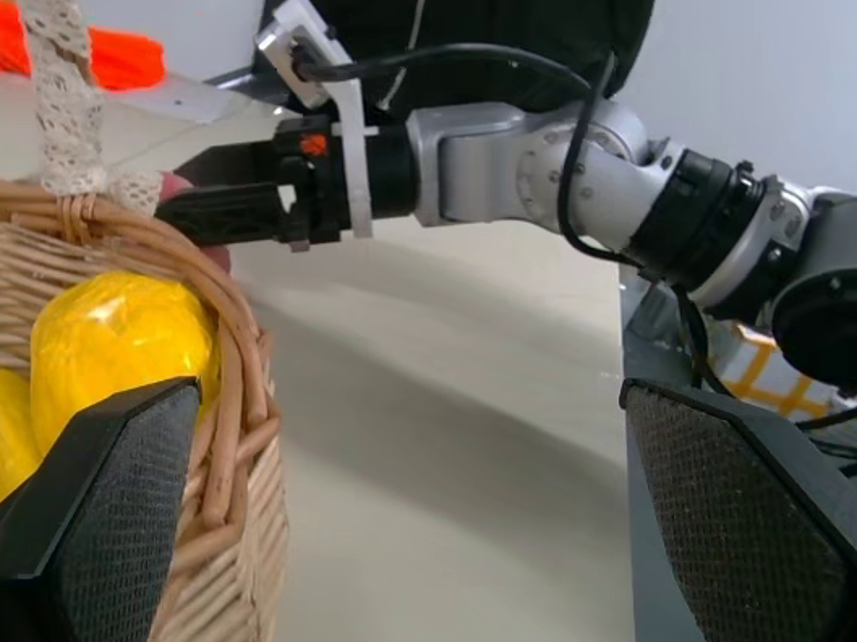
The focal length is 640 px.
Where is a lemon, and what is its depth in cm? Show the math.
Pixel: (119, 333)
Opposite edges: (32, 376), (210, 322)
Size in pixels = √((210 - 32)² + (376 - 322)²) = 186 px
True size ≈ 4.6 cm
Depth = focal length · true size / size in pixels = 640 · 4.6 / 186 = 15.8 cm
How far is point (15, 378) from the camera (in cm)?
20.3
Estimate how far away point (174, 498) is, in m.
0.092
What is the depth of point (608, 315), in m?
0.463
